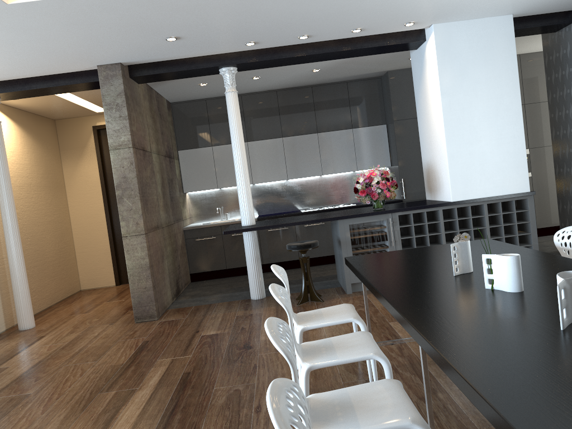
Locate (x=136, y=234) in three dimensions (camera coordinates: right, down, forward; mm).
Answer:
(-1733, 236, 5744)

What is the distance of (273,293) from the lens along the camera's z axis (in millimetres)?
2605

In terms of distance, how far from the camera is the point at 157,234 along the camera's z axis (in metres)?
6.29

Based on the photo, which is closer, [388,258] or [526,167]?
[388,258]

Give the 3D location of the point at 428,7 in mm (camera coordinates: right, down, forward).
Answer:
(1458, -2122, 5080)

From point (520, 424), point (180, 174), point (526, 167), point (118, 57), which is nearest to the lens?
point (520, 424)

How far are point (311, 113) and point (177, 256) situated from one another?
3.28 metres

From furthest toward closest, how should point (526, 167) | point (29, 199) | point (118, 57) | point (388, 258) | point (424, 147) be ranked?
1. point (29, 199)
2. point (424, 147)
3. point (526, 167)
4. point (118, 57)
5. point (388, 258)

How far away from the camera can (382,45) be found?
5.98m

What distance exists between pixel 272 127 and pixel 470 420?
6387 millimetres

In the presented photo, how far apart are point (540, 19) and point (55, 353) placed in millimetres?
6650

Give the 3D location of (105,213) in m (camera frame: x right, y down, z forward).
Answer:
(-3.14, -0.02, 8.63)

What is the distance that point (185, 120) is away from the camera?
27.3 ft

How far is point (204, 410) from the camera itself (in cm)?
320

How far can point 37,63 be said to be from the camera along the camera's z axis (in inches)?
208

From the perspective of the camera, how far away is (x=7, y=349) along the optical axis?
5333mm

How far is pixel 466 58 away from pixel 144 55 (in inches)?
144

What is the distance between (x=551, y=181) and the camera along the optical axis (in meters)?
8.11

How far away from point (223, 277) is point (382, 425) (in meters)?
6.42

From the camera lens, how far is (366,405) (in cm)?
203

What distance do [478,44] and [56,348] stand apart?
5.73m

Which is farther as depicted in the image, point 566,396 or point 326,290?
point 326,290

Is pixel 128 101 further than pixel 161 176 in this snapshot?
No
